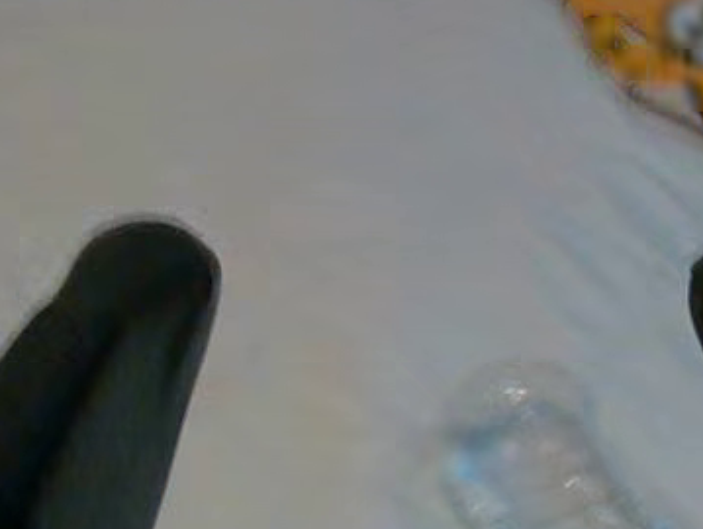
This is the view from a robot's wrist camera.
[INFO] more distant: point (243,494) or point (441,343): point (441,343)
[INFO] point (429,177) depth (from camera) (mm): 481
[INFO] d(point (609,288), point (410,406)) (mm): 125
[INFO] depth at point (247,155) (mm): 510
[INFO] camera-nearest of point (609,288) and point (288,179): point (609,288)
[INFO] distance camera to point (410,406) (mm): 342
